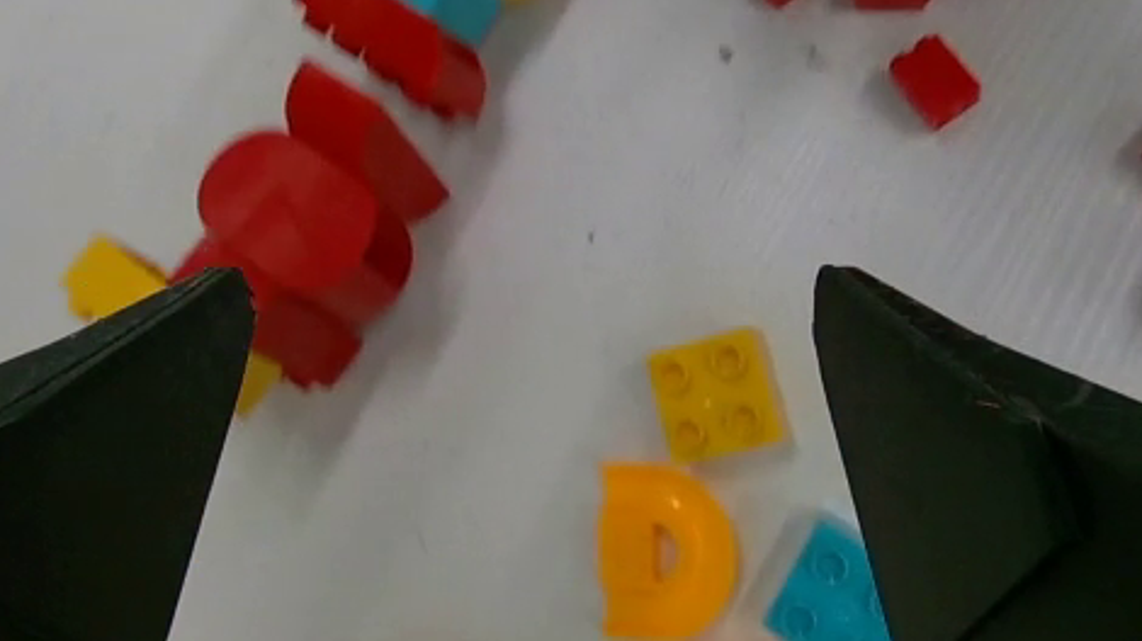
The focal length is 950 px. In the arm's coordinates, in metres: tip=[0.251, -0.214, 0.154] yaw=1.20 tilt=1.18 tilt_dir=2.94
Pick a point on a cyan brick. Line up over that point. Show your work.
Cyan brick: at (829, 603)
Where the gripper would land: (709, 349)
Offset right in the picture: about 0.027 m
Offset up in the picture: about -0.065 m
Picture right, in the arm's axes = (cos(yaw), sin(yaw)) = (cos(1.20), sin(1.20)) = (0.362, 0.932)
Picture up, in the arm's axes = (-sin(yaw), cos(yaw)) = (-0.932, 0.362)
Move = offset right * picture right + offset up * picture up = 0.027 * (0.362, 0.932) + (-0.065) * (-0.932, 0.362) = (0.070, 0.002) m
Goal = tip + move = (0.251, -0.214) + (0.070, 0.002) = (0.321, -0.212) m
Length of the move = sqrt(0.070^2 + 0.002^2) = 0.070 m
Lined up already (within 0.02 m)? 0.070 >= 0.02, so no
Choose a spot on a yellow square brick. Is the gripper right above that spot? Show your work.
Yellow square brick: at (720, 394)
Where the gripper would land: (709, 349)
Offset right in the picture: about 0.002 m
Offset up in the picture: about -0.012 m
Picture right, in the arm's axes = (cos(yaw), sin(yaw)) = (cos(1.20), sin(1.20)) = (0.362, 0.932)
Picture up, in the arm's axes = (-sin(yaw), cos(yaw)) = (-0.932, 0.362)
Move = offset right * picture right + offset up * picture up = 0.002 * (0.362, 0.932) + (-0.012) * (-0.932, 0.362) = (0.012, -0.002) m
Goal = tip + move = (0.251, -0.214) + (0.012, -0.002) = (0.263, -0.216) m
Length of the move = sqrt(0.012^2 + (-0.002)^2) = 0.012 m
Lined up (within 0.02 m)? 0.012 < 0.02, so yes
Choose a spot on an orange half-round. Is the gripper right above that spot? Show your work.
Orange half-round: at (664, 549)
Where the gripper would land: (709, 349)
Offset right in the picture: about -0.019 m
Offset up in the picture: about -0.055 m
Picture right, in the arm's axes = (cos(yaw), sin(yaw)) = (cos(1.20), sin(1.20)) = (0.362, 0.932)
Picture up, in the arm's axes = (-sin(yaw), cos(yaw)) = (-0.932, 0.362)
Move = offset right * picture right + offset up * picture up = -0.019 * (0.362, 0.932) + (-0.055) * (-0.932, 0.362) = (0.044, -0.038) m
Goal = tip + move = (0.251, -0.214) + (0.044, -0.038) = (0.295, -0.252) m
Length of the move = sqrt(0.044^2 + (-0.038)^2) = 0.058 m
Lined up (within 0.02 m)? 0.058 >= 0.02, so no
